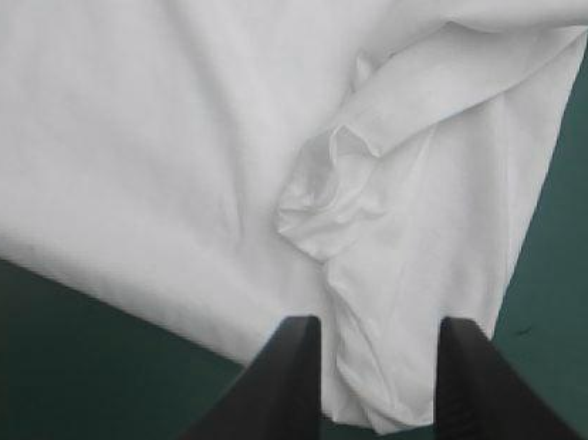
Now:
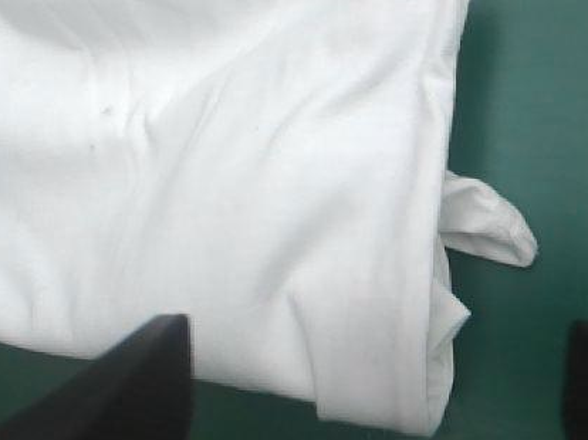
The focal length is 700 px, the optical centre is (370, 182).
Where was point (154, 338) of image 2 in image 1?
on the gripper
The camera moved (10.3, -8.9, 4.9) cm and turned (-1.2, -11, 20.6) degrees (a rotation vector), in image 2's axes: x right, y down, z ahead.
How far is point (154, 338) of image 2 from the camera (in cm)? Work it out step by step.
Same point in image 1: it moves with the camera, so can't triangulate
Depth ≈ 10.6 cm
